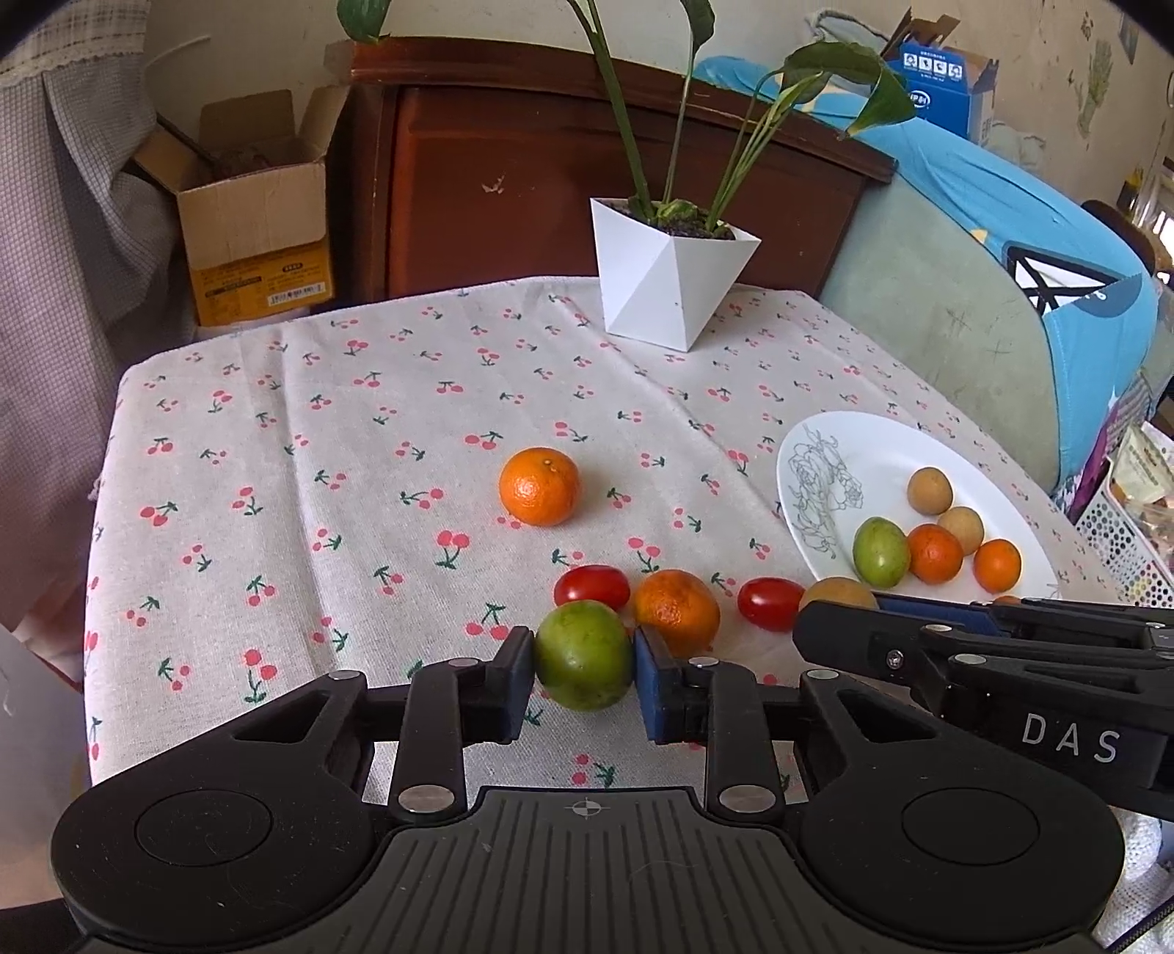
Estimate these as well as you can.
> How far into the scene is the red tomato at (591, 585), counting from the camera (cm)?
About 18.7 centimetres.
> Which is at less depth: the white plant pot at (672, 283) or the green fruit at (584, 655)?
The green fruit is closest.
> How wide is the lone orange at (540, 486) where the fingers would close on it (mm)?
roughly 32 millimetres
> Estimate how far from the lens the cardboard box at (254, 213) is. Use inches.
Roughly 12.8 inches from the viewpoint.
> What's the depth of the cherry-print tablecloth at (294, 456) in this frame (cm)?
Close to 21.8 centimetres.
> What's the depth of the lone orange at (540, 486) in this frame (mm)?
The lone orange at (540, 486) sits about 205 millimetres away.
